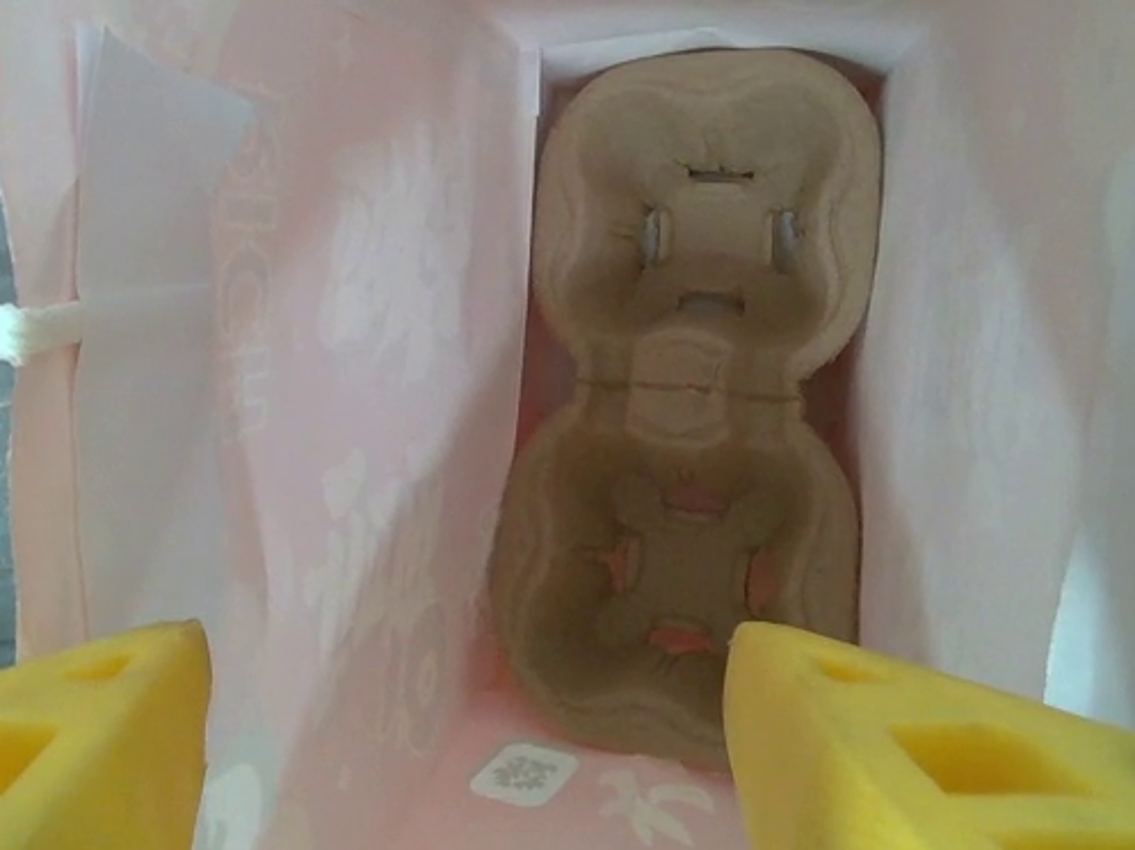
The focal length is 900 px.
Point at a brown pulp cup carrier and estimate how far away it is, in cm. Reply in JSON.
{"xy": [679, 508], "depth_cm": 27.6}
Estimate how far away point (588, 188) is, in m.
0.283
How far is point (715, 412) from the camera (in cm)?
26.6
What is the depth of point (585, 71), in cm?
28.4
